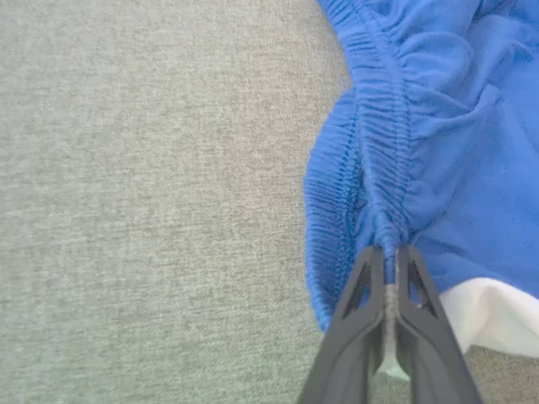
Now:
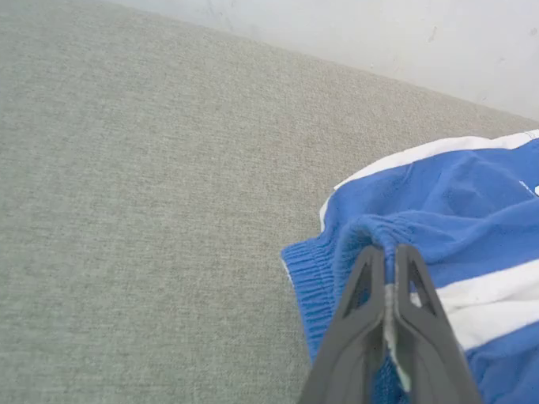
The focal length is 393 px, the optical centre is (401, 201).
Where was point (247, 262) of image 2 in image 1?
[273, 96]
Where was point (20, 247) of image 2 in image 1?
[21, 113]
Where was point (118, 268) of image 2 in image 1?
[127, 117]
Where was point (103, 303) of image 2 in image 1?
[117, 152]
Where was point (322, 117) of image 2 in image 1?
out of view
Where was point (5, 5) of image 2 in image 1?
out of view
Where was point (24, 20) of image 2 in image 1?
out of view
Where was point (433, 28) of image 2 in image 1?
out of view
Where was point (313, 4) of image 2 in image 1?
out of view
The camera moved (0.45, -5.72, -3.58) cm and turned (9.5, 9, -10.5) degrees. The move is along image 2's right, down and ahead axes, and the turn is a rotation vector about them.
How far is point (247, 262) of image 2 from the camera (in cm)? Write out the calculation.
In image 1: (273, 96)
Lens distortion: small
Without the rotation = (273, 96) rotated by (-9.5, -9, 10.5) degrees = (223, 131)
Parallax in y = 131 − 262 = -131 px
Pixels from centre = 131 − 201 = -70 px
Depth = (focal length × move down − pixels from centre × move ahead) / parallax = (393 × (-5.72) − (-70) × (-3.58)) / (-131) = (-2247.96 − 250.6) / (-131) = -2498.56 / (-131) = 19.1 cm
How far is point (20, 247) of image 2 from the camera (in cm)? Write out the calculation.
In image 1: (21, 113)
Lens distortion: too large to triangulate
Depth by eye ≈ 15.8 cm
